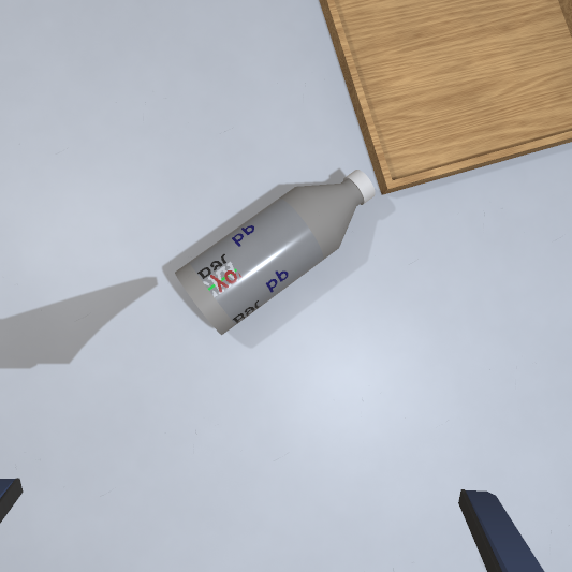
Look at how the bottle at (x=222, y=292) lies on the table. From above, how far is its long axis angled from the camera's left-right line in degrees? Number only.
37
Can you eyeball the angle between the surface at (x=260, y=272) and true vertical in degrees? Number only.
69
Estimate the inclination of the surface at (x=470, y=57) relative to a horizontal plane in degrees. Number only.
0
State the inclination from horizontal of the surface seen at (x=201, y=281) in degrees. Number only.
18
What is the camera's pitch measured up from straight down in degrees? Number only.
7
